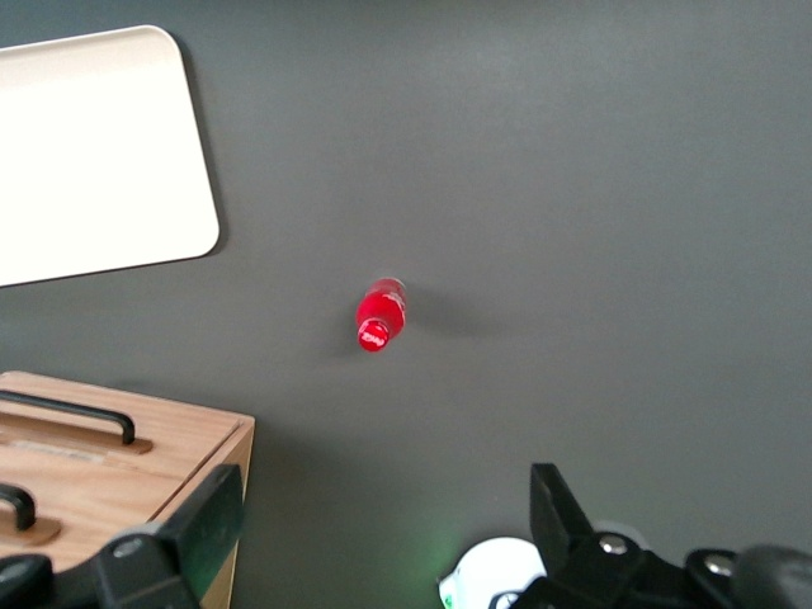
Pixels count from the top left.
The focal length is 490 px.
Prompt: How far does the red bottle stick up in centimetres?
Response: 16.2 cm

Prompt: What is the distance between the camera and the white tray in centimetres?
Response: 59.1 cm

